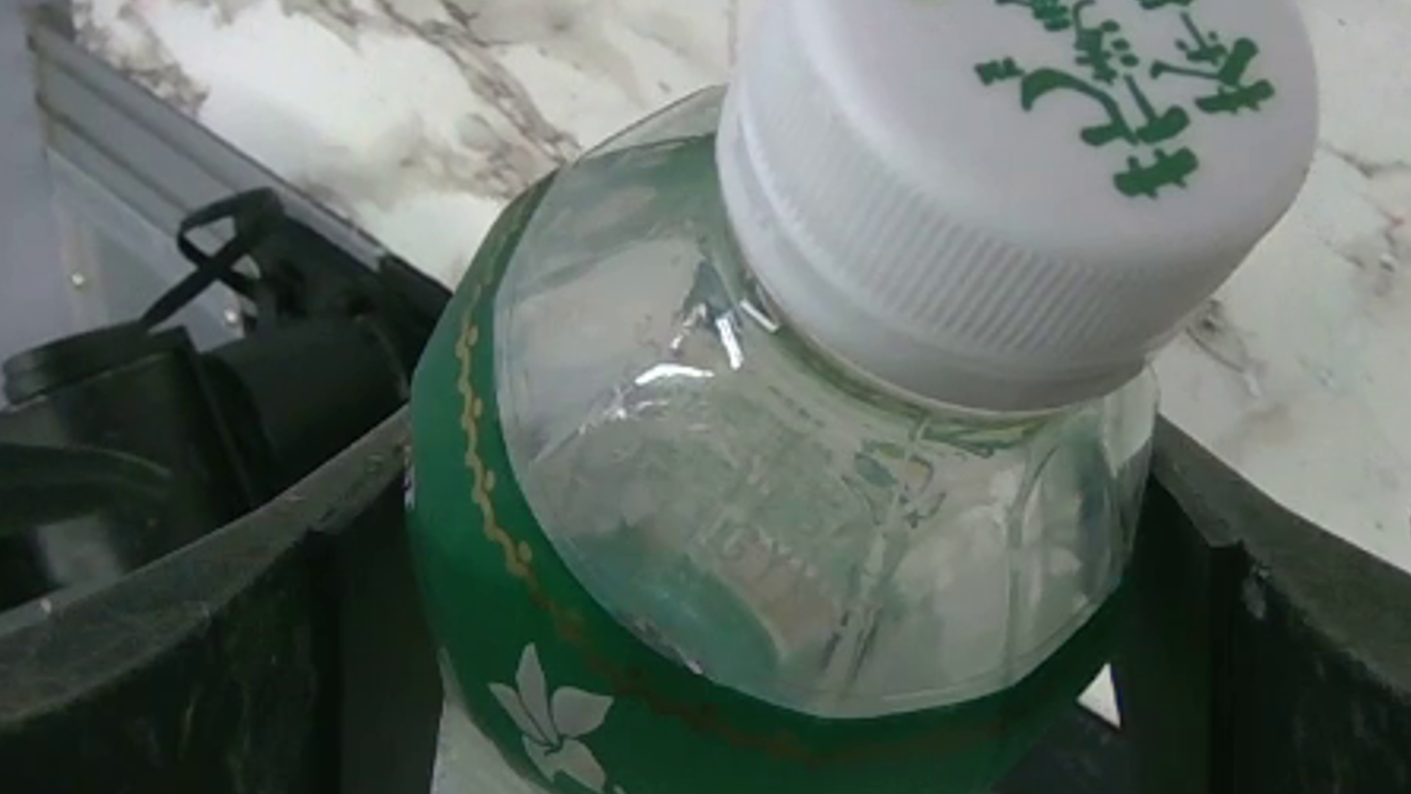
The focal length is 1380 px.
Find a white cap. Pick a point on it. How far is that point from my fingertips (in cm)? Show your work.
Where the fingertips would meet: at (779, 426), depth ≈ 14.9 cm
White cap: at (1023, 90), depth ≈ 7.9 cm
Ahead = object depth - fingertip depth = 7.9 - 14.9 = -7.0 cm
Right of the fingertips ≈ 1.7 cm
Down from the fingertips ≈ -2.8 cm
Straight-line distance = sqrt(ahead^2 + right^2 + down^2) = sqrt((-7.0)^2 + 1.7^2 + (-2.8)^2) = 7.7 cm
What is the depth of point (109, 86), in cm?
60.8
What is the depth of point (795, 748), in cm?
10.1
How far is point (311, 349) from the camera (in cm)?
46.8
